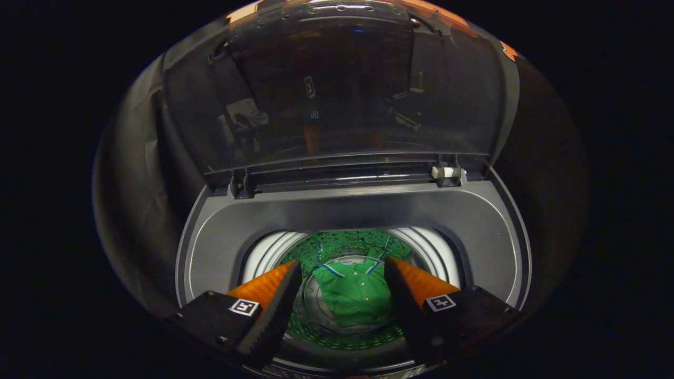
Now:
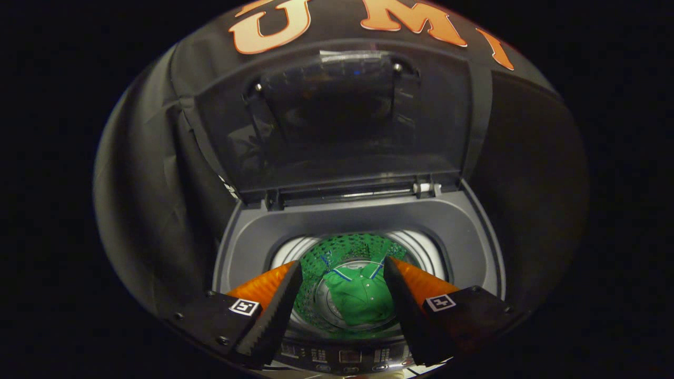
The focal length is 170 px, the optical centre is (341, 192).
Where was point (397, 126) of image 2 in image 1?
[414, 87]
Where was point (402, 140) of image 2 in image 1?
[419, 106]
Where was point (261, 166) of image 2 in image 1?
[231, 139]
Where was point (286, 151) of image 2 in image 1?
[261, 117]
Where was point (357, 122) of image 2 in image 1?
[359, 78]
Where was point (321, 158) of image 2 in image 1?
[308, 125]
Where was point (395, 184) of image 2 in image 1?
[408, 165]
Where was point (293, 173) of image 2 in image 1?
[269, 147]
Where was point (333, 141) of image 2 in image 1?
[324, 101]
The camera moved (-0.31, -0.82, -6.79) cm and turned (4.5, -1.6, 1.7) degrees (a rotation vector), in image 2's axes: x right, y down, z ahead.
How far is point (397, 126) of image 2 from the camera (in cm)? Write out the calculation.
Match in image 1: (414, 87)
Lens distortion: too large to triangulate
Depth ≈ 18.9 cm
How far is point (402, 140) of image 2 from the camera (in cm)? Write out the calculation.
Match in image 1: (419, 106)
Lens distortion: too large to triangulate
Depth ≈ 20.0 cm
